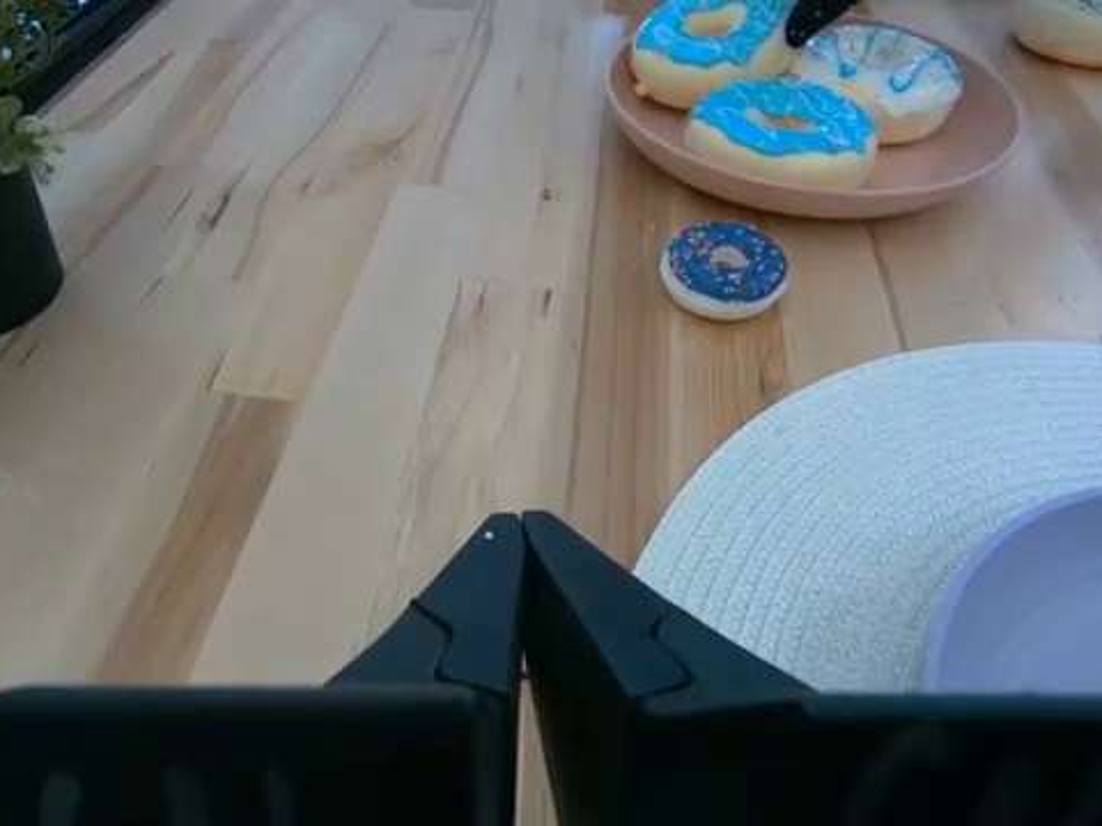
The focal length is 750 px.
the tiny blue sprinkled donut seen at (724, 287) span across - 1.9 inches
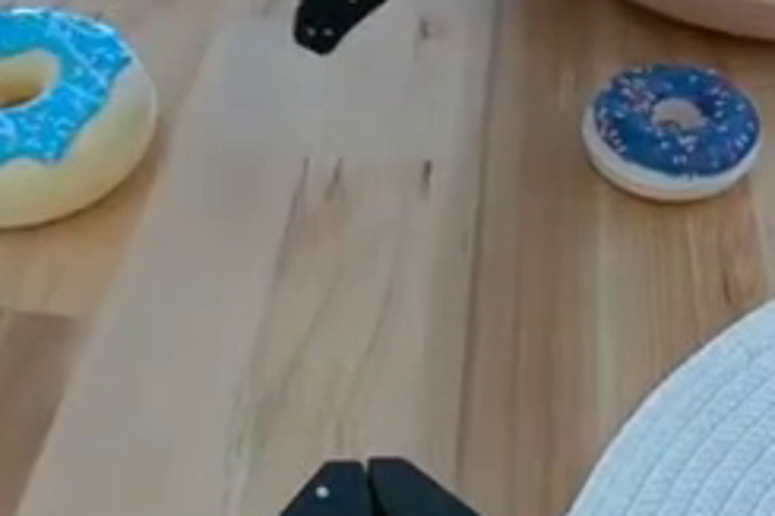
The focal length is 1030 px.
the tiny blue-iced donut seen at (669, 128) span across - 1.8 inches
